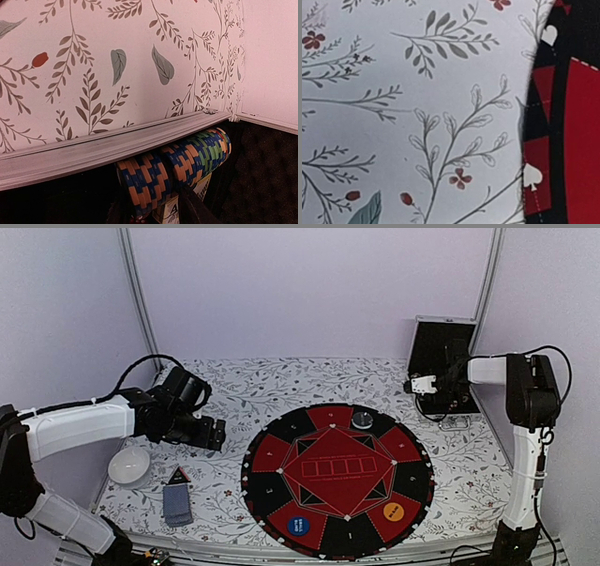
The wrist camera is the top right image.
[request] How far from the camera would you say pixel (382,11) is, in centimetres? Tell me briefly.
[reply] Maybe 22.8cm.
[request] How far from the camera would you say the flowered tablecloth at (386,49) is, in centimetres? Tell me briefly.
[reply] Maybe 22.1cm.
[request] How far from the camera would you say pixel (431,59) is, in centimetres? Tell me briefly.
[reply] Maybe 22.3cm.
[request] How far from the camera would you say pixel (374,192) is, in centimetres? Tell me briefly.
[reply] Maybe 19.8cm.
